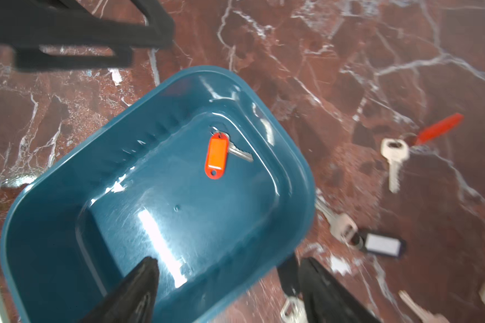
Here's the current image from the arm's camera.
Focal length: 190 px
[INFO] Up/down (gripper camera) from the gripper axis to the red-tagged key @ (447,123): Up.
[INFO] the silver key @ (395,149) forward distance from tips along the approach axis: 12.1 cm.
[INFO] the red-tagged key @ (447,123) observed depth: 18.5 cm.
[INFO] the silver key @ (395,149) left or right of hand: Right.
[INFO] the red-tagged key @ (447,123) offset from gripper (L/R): 21.7 cm to the right.
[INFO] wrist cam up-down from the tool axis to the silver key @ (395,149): 0.7 cm up.
